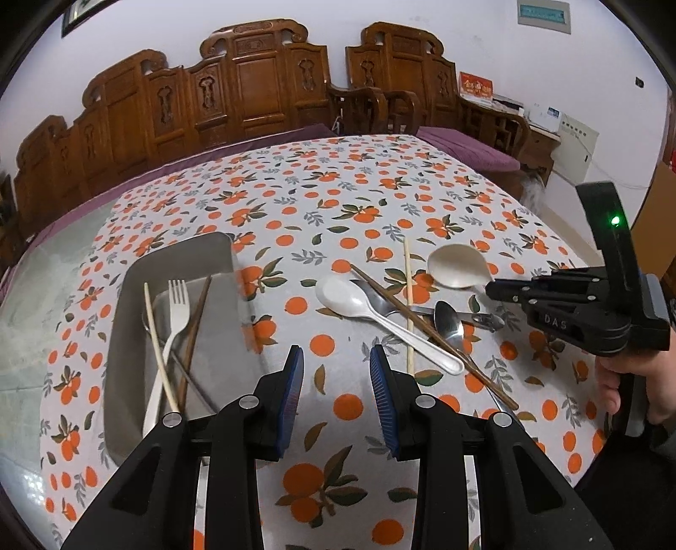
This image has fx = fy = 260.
what is distance of the red card at [477, 88] to the camera
Tell me briefly.
The distance from the camera to the red card at [477, 88] is 1117 mm.
what is distance of the orange-print tablecloth at [295, 203] to the camera
Tell me briefly.
The distance from the camera to the orange-print tablecloth at [295, 203] is 369 mm.
what is distance of the grey tray at [139, 279] to the camera
Tell me briefly.
The distance from the camera to the grey tray at [139, 279] is 216 mm.
what is distance of the point at [268, 149] to the camera
Tell me briefly.
The distance from the camera to the point at [268, 149] is 564 mm.
what is distance of the point at [527, 345] to the camera
Tell me briefly.
The distance from the camera to the point at [527, 345] is 203 mm.
